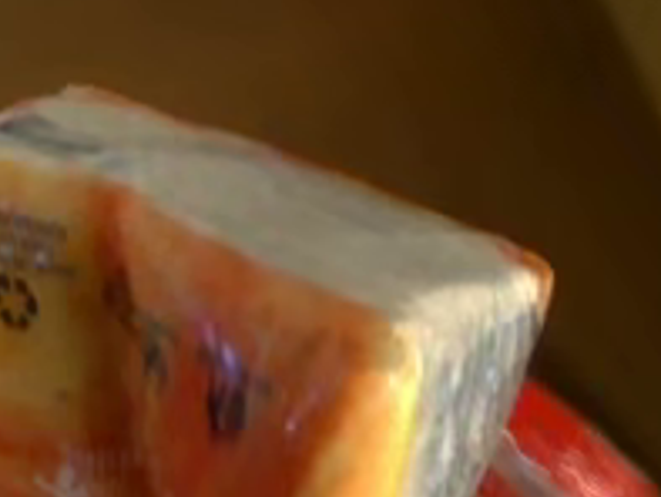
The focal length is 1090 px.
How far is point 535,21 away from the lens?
45.5cm

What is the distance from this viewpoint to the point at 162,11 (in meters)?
0.372

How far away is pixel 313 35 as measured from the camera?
0.399 meters

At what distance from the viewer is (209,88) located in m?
0.372

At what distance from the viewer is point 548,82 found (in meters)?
0.449

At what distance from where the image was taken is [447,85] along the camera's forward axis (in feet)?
1.388
